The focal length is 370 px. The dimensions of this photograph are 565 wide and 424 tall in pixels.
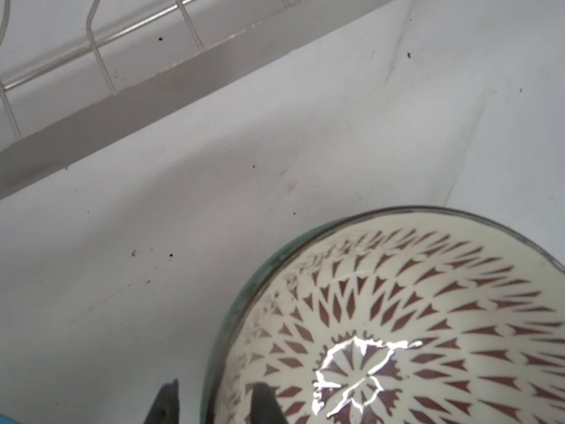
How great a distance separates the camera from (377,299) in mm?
155

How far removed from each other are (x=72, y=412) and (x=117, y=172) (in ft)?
0.33

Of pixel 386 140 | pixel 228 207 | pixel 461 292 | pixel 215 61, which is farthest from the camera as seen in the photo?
pixel 386 140

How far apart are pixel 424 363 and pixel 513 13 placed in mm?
178

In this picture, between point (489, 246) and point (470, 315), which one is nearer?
point (489, 246)

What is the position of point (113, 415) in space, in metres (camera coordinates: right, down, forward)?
(-0.073, 0.082, 0.151)

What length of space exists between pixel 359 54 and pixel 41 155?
0.16m

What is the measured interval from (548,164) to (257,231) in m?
0.15

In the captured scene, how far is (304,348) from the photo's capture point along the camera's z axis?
15.0 cm

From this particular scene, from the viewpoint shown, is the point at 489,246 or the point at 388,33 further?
the point at 388,33

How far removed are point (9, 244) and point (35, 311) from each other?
0.03 m

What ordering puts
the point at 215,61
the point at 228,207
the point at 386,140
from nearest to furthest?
the point at 215,61 → the point at 228,207 → the point at 386,140

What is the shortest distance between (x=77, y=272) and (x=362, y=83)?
6.41 inches

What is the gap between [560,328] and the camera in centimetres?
13.3

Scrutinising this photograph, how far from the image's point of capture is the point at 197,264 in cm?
16.5

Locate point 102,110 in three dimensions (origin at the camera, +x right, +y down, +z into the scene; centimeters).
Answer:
(-5.7, -3.0, 10.7)

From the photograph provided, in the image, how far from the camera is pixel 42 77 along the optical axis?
0.16m

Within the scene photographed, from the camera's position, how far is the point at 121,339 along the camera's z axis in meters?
0.15

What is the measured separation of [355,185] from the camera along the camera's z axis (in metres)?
0.19

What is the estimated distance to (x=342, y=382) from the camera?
0.508ft

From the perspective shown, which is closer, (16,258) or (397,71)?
(16,258)

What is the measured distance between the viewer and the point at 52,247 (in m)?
0.15

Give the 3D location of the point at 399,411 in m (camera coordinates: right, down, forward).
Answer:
(0.043, 0.072, 0.156)
